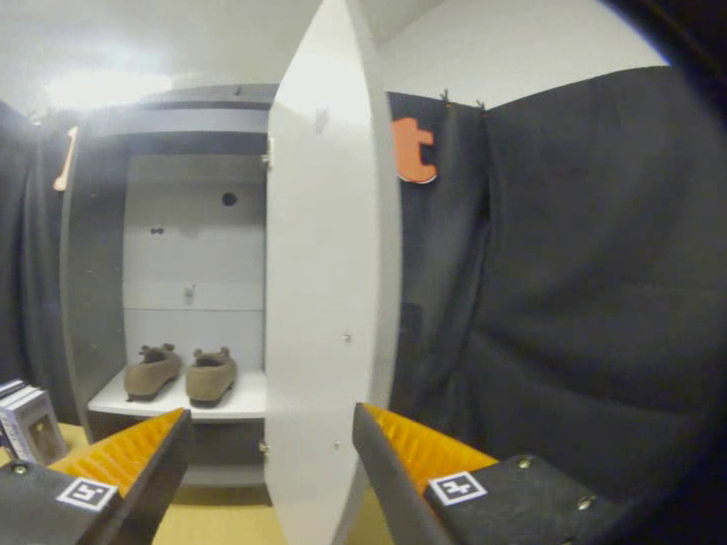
Give me the range from the camera to point (263, 297). -> around 30.3 in
Please report the distance between the lens and point (364, 198). -> around 9.4 in
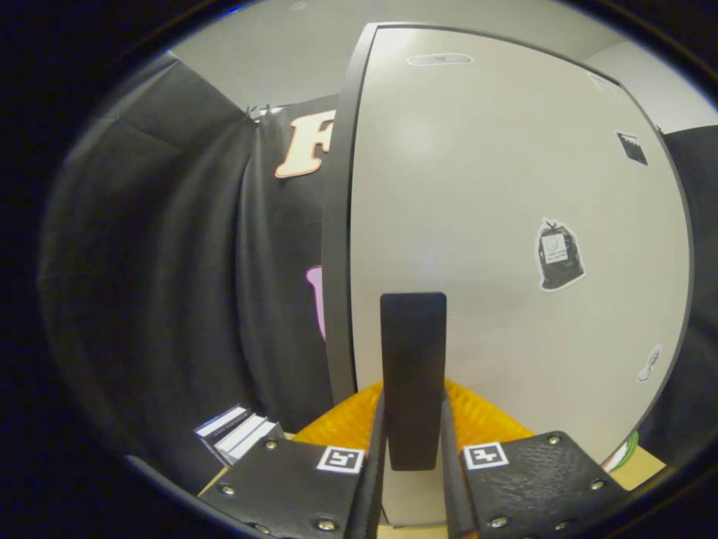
Give me the range from the camera to point (589, 164). -> around 4.8 in
Please report the distance between the lens and point (587, 184). -> around 4.9 in
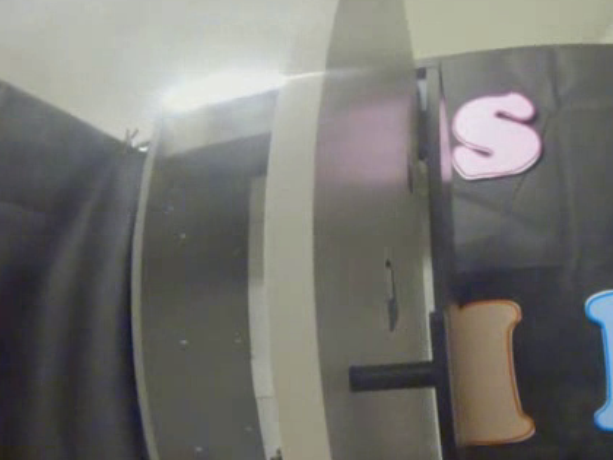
Give me the range from the camera to point (609, 367). -> around 28.1 in
Please report the distance between the lens and point (238, 234). -> around 33.8 in
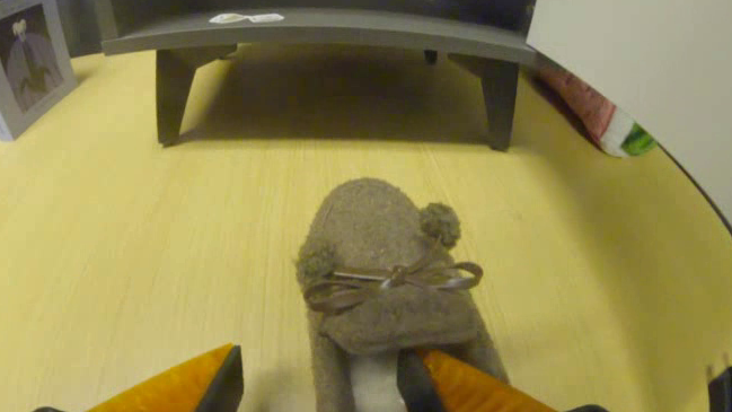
Give me the range from the camera to point (562, 261). -> around 11.0 in
Please report the distance between the lens and point (407, 147). -> around 14.6 in
